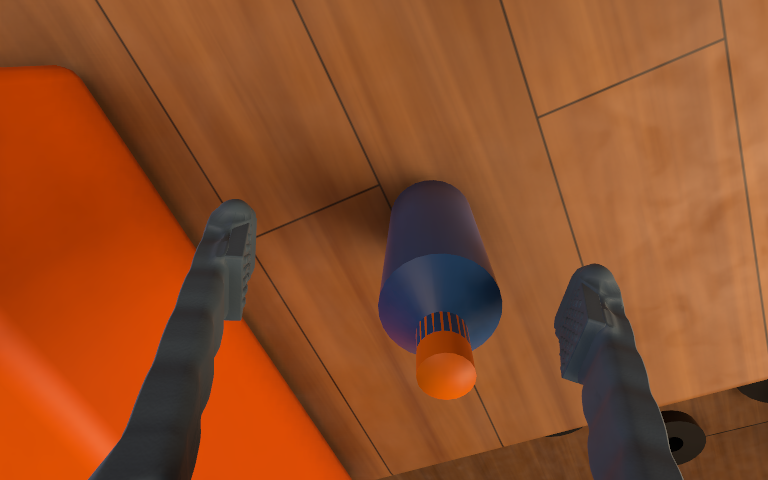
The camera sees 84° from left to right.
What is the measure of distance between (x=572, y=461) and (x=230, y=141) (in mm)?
1479

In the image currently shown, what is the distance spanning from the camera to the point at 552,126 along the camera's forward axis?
249 mm

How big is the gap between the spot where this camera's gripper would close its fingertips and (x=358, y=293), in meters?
0.132

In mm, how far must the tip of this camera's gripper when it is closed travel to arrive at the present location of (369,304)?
136

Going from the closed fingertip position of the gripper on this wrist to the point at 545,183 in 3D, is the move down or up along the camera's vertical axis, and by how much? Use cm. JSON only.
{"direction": "up", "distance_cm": 4.5}

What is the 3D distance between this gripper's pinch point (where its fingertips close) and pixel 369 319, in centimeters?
14.4

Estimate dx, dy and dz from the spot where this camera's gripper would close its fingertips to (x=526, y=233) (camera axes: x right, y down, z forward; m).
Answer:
(0.081, -0.014, 0.100)

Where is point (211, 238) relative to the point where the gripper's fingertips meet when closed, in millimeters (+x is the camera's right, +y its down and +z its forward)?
(-70, -11, -28)

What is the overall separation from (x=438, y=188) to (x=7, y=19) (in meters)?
0.264

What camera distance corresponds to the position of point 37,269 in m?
0.184

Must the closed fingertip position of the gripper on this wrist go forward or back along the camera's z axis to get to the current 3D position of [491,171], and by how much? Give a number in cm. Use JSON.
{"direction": "forward", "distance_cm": 8.5}

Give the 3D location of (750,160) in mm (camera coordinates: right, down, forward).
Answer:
(213, -46, 249)

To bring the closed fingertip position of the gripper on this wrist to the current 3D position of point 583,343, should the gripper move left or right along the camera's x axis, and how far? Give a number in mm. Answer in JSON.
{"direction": "right", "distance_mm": 54}

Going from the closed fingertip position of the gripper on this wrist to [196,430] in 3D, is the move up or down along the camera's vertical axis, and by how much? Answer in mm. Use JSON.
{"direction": "down", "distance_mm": 30}

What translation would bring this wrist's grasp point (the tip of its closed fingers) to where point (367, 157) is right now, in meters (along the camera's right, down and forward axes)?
(-0.021, -0.061, 0.087)

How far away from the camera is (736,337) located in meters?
0.297

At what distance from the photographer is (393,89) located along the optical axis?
0.246 m

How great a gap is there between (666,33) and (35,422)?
0.346 metres

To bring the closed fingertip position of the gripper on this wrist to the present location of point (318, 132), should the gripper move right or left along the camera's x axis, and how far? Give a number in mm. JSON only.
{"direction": "left", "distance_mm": 50}

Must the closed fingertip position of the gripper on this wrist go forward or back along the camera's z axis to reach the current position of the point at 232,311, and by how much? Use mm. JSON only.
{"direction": "back", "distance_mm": 33}
